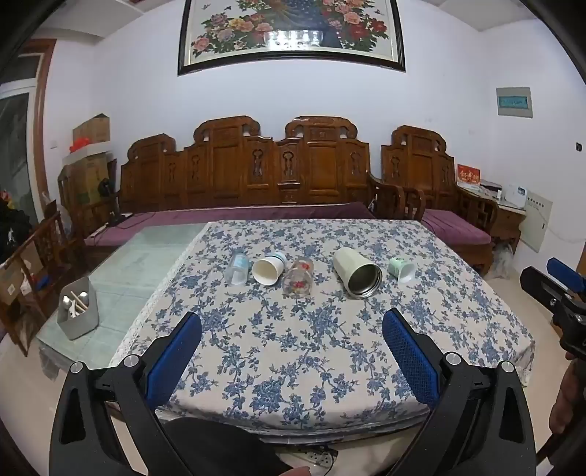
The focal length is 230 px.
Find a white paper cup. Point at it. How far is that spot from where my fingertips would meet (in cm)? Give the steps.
Where the fingertips would meet: at (292, 307), depth: about 13.1 cm
White paper cup: at (267, 270), depth: about 55.3 cm
Forward = object depth - fingertip depth = 55.3 - 13.1 = 42.2 cm
Right of the fingertips: about -6.2 cm
Down from the fingertips: about 1.8 cm
Distance = sqrt(forward^2 + right^2 + down^2) = sqrt(42.2^2 + (-6.2)^2 + 1.8^2) = 42.7 cm
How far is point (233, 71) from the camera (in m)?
1.278
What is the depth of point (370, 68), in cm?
124.2
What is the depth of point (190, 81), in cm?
128.7
